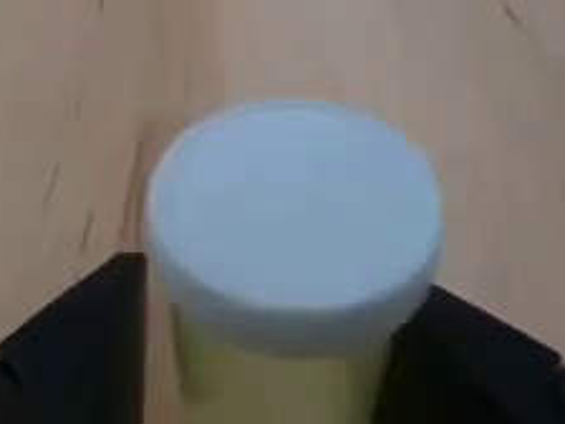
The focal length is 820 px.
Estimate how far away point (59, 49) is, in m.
0.197
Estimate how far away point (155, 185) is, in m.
0.082
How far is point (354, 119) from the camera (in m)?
0.085
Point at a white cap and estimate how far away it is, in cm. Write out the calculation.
Position in the image: (293, 205)
Edges: (150, 228), (440, 228)
Span in pixels = 440 - 150 = 290 px
Physical span ~ 2.7 cm
Distance from the camera = focal length * physical span / span in pixels = 820 * 2.7 / 290 = 7.6 cm
